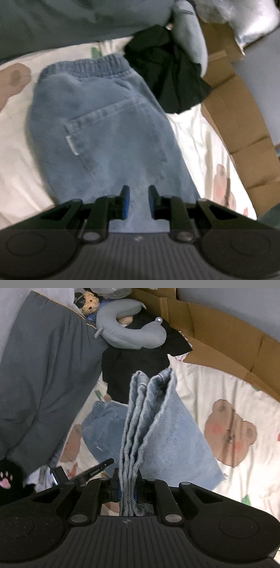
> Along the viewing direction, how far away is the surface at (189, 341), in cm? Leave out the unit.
62.7
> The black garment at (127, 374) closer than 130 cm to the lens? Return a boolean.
True
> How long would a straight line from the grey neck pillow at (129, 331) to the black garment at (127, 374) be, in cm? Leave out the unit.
17.4
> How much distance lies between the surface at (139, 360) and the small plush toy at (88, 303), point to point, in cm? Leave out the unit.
33.1
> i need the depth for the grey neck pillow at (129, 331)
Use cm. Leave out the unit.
51.0
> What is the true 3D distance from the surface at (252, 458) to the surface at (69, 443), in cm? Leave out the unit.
76.2
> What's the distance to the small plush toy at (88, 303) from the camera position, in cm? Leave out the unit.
47.7
